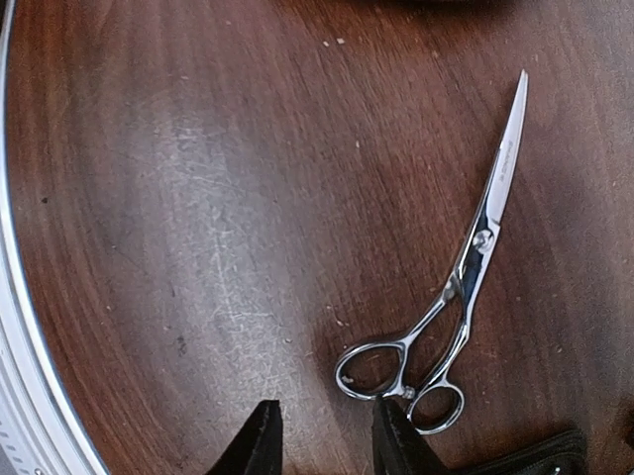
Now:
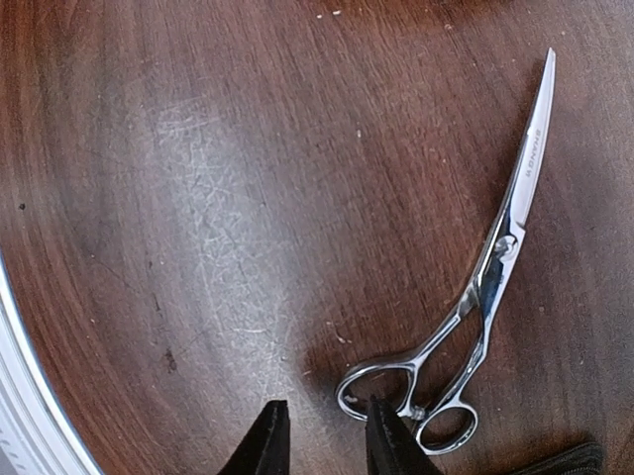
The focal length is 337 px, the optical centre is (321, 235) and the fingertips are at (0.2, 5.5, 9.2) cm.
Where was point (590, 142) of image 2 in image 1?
[560, 152]
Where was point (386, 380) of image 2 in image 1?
[380, 361]
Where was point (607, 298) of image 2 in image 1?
[580, 290]
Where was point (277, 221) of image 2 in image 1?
[286, 216]
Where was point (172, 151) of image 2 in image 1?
[195, 154]
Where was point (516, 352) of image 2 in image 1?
[497, 338]
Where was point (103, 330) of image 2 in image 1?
[118, 316]
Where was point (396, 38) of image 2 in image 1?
[390, 63]
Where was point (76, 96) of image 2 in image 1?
[105, 101]
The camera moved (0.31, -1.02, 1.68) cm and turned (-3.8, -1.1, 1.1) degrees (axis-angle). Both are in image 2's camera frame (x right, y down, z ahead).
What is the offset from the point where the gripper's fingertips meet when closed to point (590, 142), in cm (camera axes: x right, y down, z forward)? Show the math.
Same point in image 1: (560, 152)
Lens distortion: too large to triangulate
Depth by eye ≈ 9.1 cm
Right of the camera ≈ 9.7 cm
Down from the camera ≈ -3.3 cm
From the fingertips = (right, down, depth) - fingertips = (9.7, -3.3, 9.1) - (0.2, 5.5, 9.2) = (9.5, -8.8, -0.1) cm
Would closing now pinch that exact spot? no
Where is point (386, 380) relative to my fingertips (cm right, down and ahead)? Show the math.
Same point in image 1: (380, 361)
Lens distortion: large, but it mostly cancels out here
Corrected for the turn = (380, 361) rotated by (3.8, 1.1, -1.1) degrees = (387, 335)
Shift in y = 335 - 380 = -45 px
Pixels from centre = 335 - 235 = 100 px
Depth = (focal length · move down - pixels from centre · move ahead) / shift = (337 · (-1.02) - 100 · 1.68) / (-45) = (-343.74 - 168) / (-45) = -511.74 / (-45) = 11.4 cm
Right of the camera ≈ 2.4 cm
Down from the camera ≈ 5.3 cm
From the fingertips = (right, down, depth) - fingertips = (2.4, 5.3, 11.4) - (0.2, 5.5, 9.2) = (2.2, -0.2, 2.2) cm
Would closing now pinch that exact spot? no
